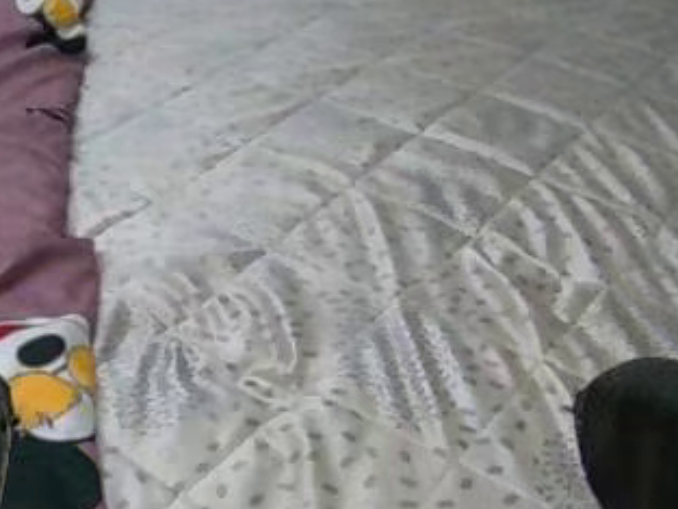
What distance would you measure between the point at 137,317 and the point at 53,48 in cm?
33.2

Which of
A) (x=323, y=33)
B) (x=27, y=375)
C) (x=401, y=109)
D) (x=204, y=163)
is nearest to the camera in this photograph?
(x=27, y=375)

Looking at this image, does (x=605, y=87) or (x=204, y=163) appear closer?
(x=204, y=163)

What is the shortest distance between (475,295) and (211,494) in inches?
8.87

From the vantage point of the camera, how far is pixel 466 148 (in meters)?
0.711

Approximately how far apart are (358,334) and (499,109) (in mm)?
314

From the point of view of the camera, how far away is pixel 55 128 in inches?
25.24

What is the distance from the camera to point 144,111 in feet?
2.342

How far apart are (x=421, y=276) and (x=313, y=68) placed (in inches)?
11.68

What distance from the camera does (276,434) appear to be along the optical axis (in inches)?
18.02

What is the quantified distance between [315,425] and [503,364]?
0.121 metres

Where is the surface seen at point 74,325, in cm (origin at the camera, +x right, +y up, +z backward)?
(-14.7, -3.9, -47.6)

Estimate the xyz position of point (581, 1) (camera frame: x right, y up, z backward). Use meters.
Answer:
(0.246, 0.259, -0.971)

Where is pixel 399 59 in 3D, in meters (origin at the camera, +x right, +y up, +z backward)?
(0.052, 0.174, -0.825)

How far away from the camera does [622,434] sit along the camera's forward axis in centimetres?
9.8

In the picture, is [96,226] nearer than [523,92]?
Yes

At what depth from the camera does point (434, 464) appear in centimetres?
45.3

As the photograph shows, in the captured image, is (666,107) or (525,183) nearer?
(525,183)

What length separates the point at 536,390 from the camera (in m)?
0.502

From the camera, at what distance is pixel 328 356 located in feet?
1.669

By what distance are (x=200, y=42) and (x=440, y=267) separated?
0.368 meters

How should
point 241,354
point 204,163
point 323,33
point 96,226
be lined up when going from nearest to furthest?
1. point 241,354
2. point 96,226
3. point 204,163
4. point 323,33

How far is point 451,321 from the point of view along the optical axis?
0.543m
